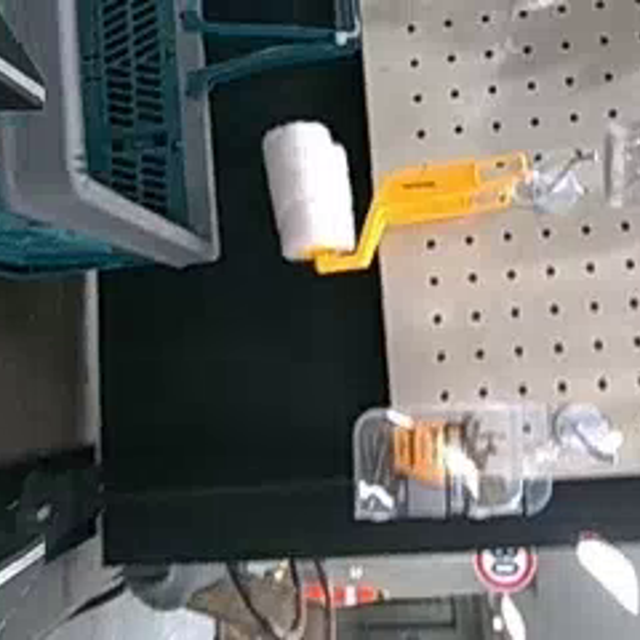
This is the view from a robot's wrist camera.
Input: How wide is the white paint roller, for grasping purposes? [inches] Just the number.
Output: 2
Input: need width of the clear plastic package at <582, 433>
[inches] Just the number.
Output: 2
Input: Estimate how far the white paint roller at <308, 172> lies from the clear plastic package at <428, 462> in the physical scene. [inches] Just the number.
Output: 7
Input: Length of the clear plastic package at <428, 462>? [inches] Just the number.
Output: 4
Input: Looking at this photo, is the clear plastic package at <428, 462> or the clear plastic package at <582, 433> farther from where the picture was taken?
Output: clear plastic package at <582, 433>
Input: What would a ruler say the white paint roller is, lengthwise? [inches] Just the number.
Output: 3
